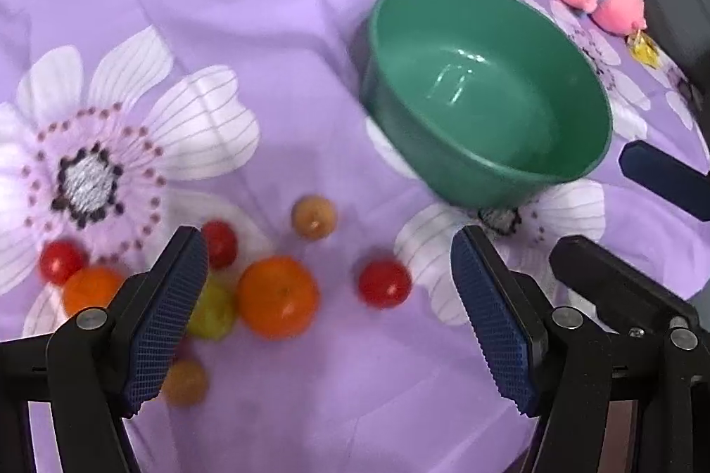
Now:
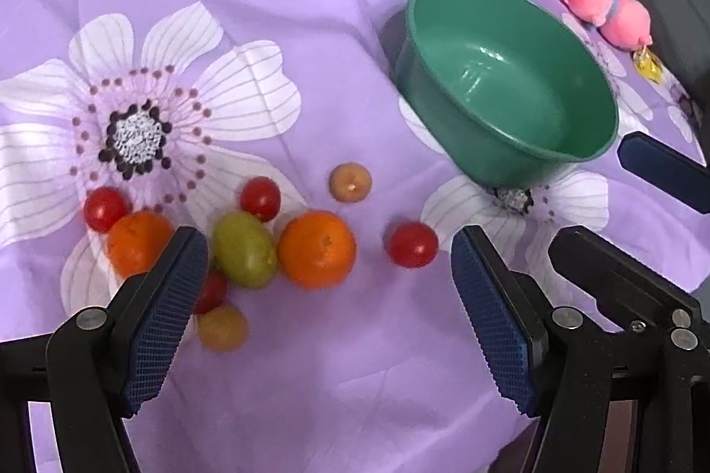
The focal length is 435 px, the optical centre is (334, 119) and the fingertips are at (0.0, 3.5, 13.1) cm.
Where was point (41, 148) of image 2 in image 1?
out of view
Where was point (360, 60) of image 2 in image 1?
[324, 78]
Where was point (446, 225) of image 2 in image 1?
[422, 257]
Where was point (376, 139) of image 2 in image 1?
[343, 167]
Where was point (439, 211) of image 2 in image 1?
[413, 244]
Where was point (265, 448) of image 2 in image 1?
out of view
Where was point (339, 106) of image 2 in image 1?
[301, 132]
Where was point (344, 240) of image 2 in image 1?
[309, 282]
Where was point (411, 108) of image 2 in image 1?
[380, 130]
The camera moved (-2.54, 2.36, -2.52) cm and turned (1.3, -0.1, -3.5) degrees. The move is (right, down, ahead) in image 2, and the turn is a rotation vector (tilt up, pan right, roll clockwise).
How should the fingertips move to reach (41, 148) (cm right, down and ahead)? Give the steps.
Same point in image 1: out of view, so can't triangulate
Depth by eye: about 22.7 cm
Right of the camera: about -18.3 cm
Down from the camera: about 1.8 cm
From the fingertips = (right, down, depth) - fingertips = (-18.3, 1.8, 22.7) - (0.0, 3.5, 13.1) = (-18.3, -1.7, 9.6) cm
Would closing now pinch that exact spot? no
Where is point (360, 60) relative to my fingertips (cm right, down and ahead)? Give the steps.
Same point in image 1: (324, 78)
Lens distortion: small
With the camera's turn undone = (324, 78) rotated by (-1.3, 0.1, 3.5) degrees = (327, 87)
Disparity in x = 327 - 360 = -33 px
Pixels from centre = 327 - 334 = -7 px
Depth = (focal length * move right - pixels from centre * move ahead) / disparity = (435 * (-2.54) - (-7) * (-2.52)) / (-33) = (-1104.9 - 17.64) / (-33) = -1122.54 / (-33) = 34.0 cm
Right of the camera = (x - centre x) * depth / focal length = (360 - 334) * 34.0 / 435 = 2.0 cm
Down from the camera = (y - centre y) * depth / focal length = (60 - 119) * 34.0 / 435 = -4.6 cm
From the fingertips = (right, down, depth) - fingertips = (2.0, -4.6, 34.0) - (0.0, 3.5, 13.1) = (2.0, -8.1, 20.9) cm
Would closing now pinch that exact spot? no
